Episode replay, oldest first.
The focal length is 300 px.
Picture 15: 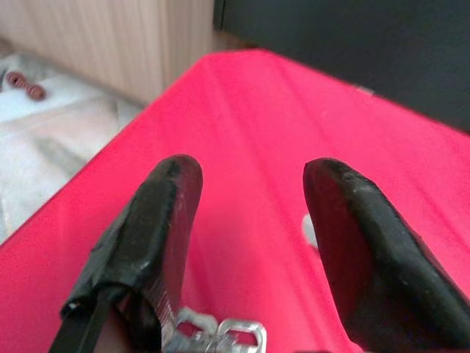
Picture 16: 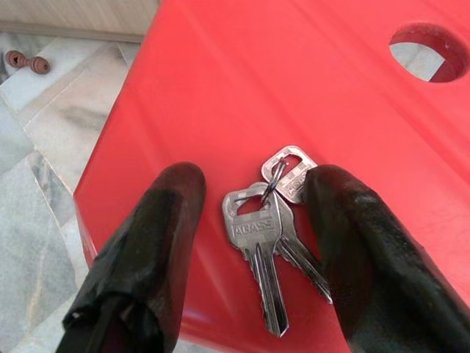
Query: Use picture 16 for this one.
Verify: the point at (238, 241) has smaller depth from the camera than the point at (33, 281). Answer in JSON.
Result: {"estimate": true}
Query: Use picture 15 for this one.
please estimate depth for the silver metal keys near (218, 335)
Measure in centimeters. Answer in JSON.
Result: {"estimate_cm": 11.7}
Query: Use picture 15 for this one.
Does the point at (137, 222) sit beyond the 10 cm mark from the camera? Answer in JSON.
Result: {"estimate": false}
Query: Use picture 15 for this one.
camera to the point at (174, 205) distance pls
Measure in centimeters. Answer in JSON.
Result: {"estimate_cm": 6.6}
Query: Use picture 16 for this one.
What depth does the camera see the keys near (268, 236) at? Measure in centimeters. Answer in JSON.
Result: {"estimate_cm": 10.3}
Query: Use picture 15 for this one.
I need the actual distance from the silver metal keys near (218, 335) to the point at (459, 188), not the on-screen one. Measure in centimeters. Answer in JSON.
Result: {"estimate_cm": 16.4}
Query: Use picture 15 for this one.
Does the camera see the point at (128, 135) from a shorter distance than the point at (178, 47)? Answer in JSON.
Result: {"estimate": true}
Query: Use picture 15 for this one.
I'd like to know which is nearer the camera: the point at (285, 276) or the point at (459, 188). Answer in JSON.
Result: {"estimate": "point at (285, 276)"}
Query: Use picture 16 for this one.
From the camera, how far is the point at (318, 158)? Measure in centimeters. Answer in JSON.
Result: {"estimate_cm": 11.3}
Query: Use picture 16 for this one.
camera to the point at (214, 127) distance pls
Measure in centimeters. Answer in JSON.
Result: {"estimate_cm": 11.9}
